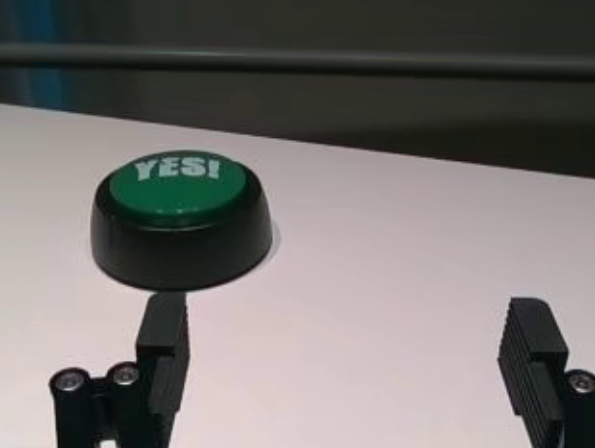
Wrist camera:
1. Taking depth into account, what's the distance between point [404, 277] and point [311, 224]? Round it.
7 cm.
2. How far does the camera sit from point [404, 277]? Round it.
36 cm.
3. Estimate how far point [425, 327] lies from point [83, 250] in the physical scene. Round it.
17 cm.
